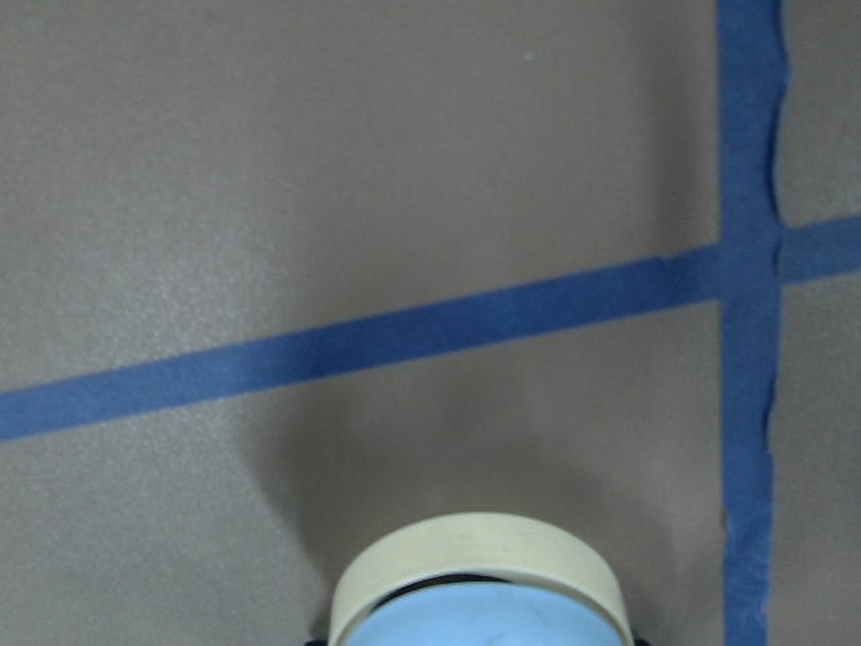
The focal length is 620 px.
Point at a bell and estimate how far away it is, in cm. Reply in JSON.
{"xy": [478, 613], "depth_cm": 11.0}
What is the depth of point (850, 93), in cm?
10.2
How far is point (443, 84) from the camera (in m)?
0.101
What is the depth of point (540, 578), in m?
0.119
